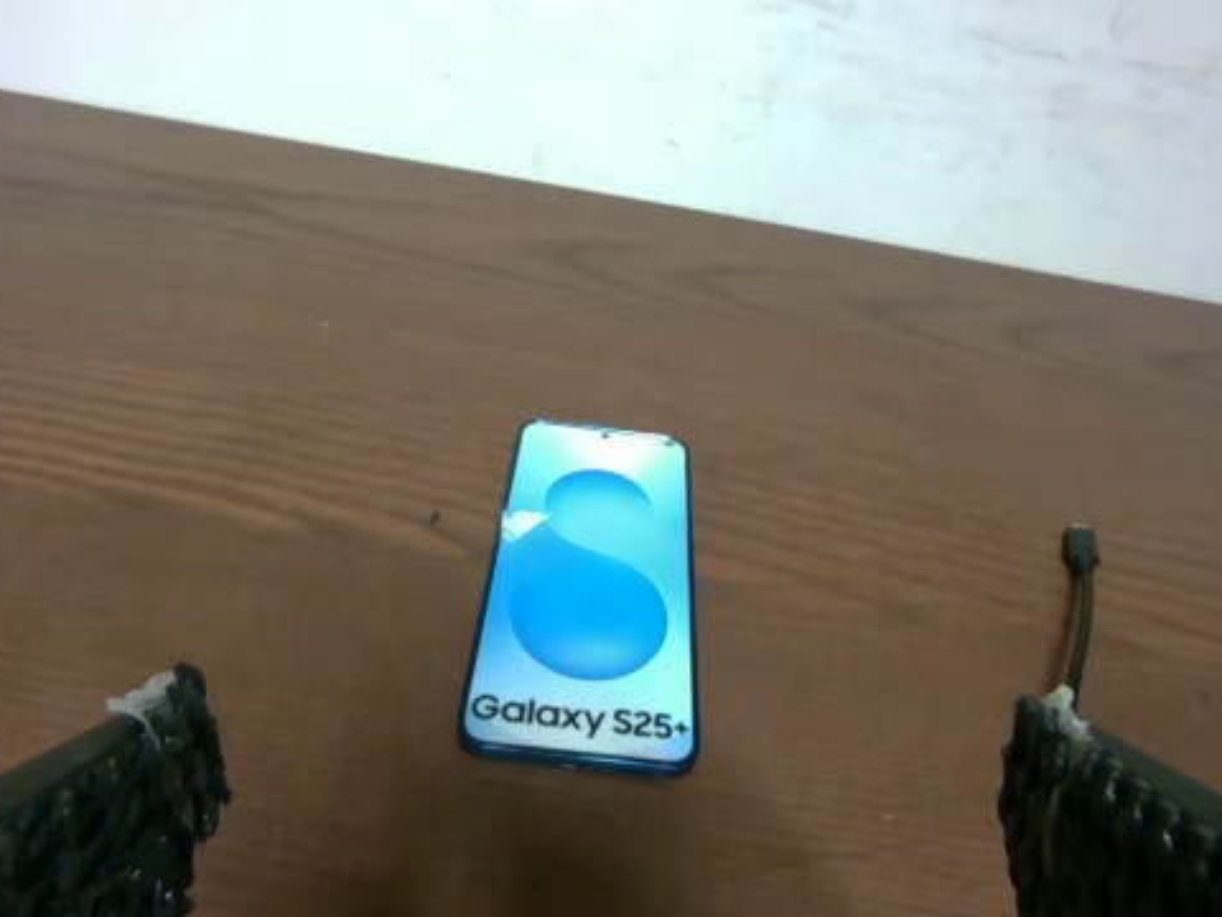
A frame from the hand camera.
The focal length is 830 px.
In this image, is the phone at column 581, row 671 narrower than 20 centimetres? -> yes
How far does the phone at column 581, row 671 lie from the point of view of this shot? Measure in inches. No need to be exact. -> 11 inches
